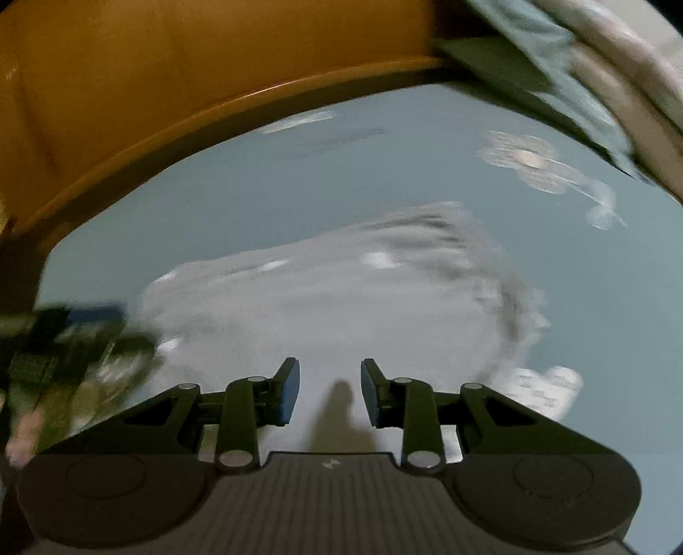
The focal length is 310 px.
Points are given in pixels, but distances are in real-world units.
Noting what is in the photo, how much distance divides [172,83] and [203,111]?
8.3 cm

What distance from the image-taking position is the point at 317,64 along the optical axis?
0.500m

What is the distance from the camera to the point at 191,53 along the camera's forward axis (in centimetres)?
38.6

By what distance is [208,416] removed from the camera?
7.7 cm

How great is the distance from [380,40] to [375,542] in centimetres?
74.3

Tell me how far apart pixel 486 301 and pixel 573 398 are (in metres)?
0.081

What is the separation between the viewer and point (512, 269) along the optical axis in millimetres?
190

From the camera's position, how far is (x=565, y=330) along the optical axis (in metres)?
0.157

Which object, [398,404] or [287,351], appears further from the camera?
[287,351]

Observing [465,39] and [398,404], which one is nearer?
[398,404]

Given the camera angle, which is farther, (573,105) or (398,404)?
(573,105)

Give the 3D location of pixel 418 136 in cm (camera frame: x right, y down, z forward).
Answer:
(9.8, -17.4, 31.4)

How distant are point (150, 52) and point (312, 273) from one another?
0.500 metres

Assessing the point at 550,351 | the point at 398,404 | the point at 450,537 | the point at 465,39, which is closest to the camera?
the point at 450,537

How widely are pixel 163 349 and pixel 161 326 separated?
0.019m

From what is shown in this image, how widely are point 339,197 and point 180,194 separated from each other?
0.561 feet

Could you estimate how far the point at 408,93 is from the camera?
0.411 m

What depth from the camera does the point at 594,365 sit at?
0.457 ft

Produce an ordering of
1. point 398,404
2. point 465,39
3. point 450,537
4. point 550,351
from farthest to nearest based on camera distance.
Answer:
point 465,39 → point 550,351 → point 398,404 → point 450,537

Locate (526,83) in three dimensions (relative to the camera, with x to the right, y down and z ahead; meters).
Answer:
(0.332, -0.354, 0.373)

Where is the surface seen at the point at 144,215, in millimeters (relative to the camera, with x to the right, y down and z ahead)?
(-193, -81, 283)

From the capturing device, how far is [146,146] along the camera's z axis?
1.323 ft

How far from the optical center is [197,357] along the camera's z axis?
0.580ft
